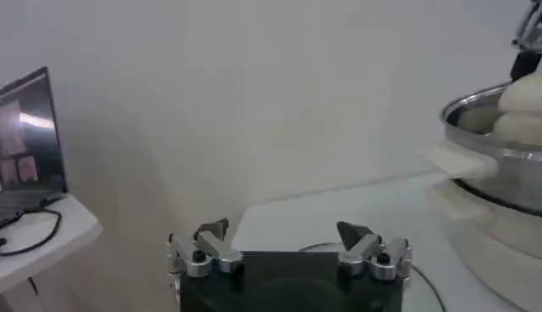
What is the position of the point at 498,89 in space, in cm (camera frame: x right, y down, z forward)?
(34.6, -10.1, 42.5)

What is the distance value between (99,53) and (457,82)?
84.3 centimetres

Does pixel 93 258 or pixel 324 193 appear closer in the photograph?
pixel 324 193

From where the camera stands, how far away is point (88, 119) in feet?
2.54

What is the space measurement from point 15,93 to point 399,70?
868mm

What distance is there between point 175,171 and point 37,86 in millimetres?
356

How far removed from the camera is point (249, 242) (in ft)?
2.02

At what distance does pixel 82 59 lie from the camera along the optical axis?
2.351 feet

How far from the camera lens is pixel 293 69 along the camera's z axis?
0.64 m

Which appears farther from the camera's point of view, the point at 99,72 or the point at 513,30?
the point at 99,72

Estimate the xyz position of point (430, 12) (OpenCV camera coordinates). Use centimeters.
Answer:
(32.2, -28.9, 56.1)

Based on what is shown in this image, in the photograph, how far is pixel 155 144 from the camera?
2.512ft

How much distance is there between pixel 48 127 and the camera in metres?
0.59

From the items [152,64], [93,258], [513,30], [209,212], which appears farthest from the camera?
[93,258]

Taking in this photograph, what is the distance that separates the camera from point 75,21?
0.69m

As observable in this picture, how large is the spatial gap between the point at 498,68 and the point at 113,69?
2.895ft

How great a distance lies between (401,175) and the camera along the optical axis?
68.2 centimetres
